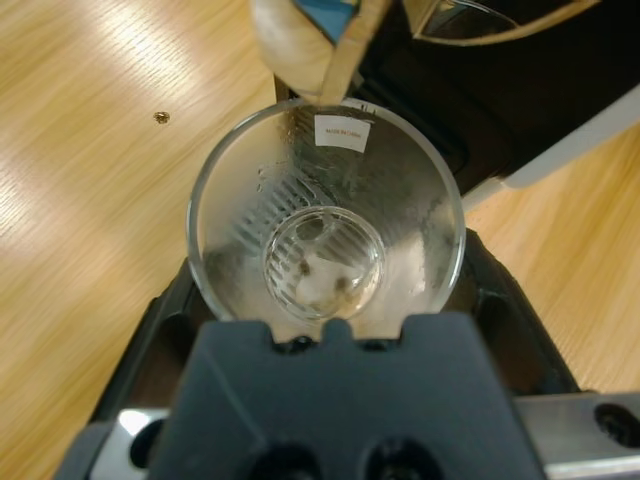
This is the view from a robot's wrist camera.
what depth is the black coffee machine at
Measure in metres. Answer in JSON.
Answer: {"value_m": 0.045}
